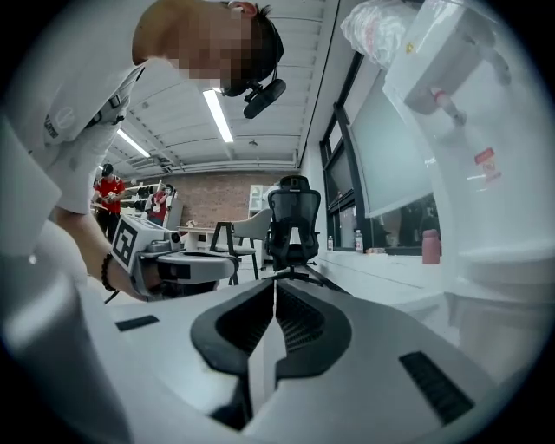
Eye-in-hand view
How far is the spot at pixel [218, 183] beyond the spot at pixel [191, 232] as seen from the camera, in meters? 0.68
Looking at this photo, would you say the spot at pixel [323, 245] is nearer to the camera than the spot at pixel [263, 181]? yes
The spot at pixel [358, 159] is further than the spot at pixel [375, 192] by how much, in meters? 0.21
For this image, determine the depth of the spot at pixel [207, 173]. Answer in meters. 3.53
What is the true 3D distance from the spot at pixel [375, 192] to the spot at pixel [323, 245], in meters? 1.25
